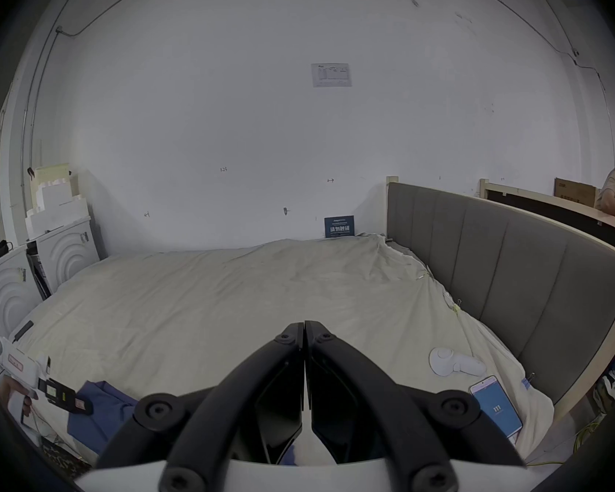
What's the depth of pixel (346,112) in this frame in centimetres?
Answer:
The depth is 101.3 cm.
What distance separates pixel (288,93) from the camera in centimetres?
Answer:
Roughly 96.4 cm.
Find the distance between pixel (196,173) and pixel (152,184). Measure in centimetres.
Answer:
~36.6 cm
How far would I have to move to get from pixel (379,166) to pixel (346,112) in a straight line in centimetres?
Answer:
~37.6 cm
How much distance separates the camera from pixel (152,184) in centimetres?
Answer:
Its depth is about 109.4 cm.
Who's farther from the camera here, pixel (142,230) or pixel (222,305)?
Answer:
Pixel (142,230) lies farther out.
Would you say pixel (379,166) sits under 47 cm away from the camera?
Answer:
No
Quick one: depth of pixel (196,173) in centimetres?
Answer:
Estimated at 109.6 cm.
